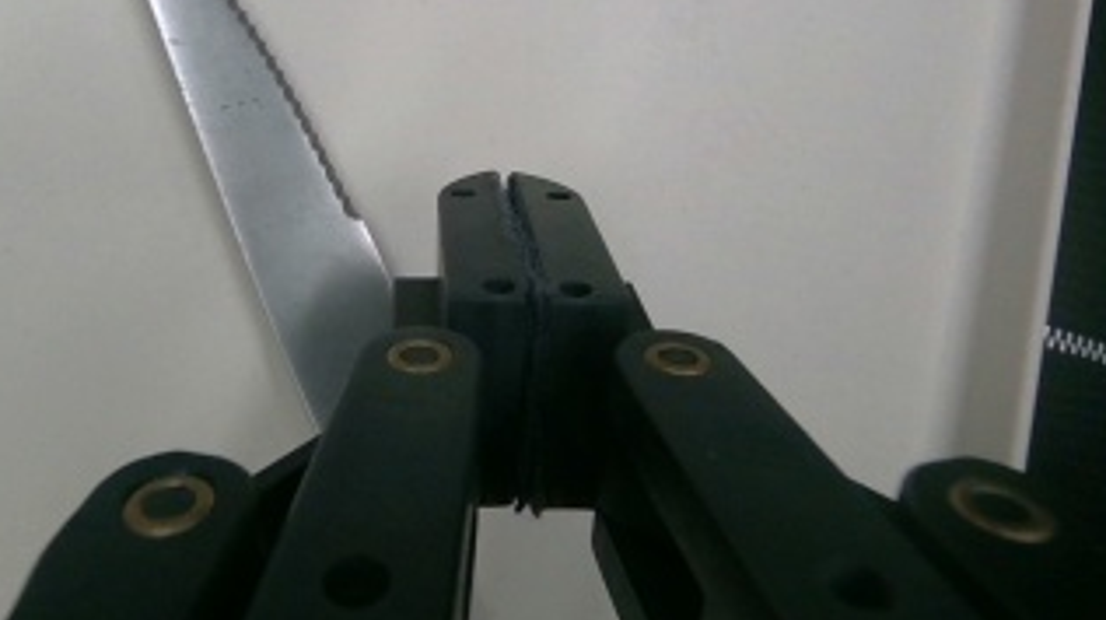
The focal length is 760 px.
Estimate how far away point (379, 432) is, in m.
0.064
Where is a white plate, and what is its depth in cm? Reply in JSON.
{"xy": [747, 36], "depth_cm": 14.9}
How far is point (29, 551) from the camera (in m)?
0.114
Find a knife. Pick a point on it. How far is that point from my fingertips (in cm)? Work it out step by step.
Where the fingertips would meet: at (519, 283), depth ~ 11.2 cm
Knife: at (306, 239), depth ~ 12.7 cm
Forward = object depth - fingertip depth = 12.7 - 11.2 = 1.5 cm
Right of the fingertips ~ -3.4 cm
Down from the fingertips ~ -0.7 cm
Straight-line distance = sqrt(forward**2 + right**2 + down**2) = sqrt(1.5**2 + (-3.4)**2 + (-0.7)**2) = 3.8 cm
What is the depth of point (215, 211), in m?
0.127
